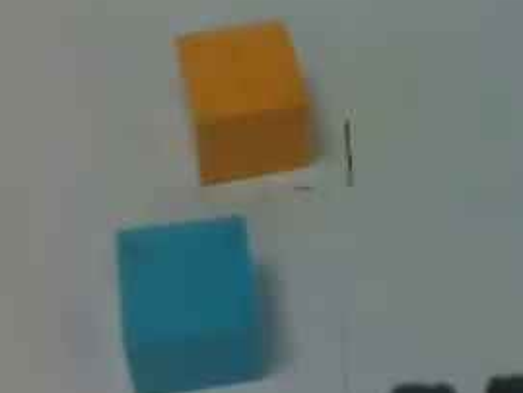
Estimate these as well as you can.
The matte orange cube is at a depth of 40.6 cm.
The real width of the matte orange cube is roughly 4.1 cm.
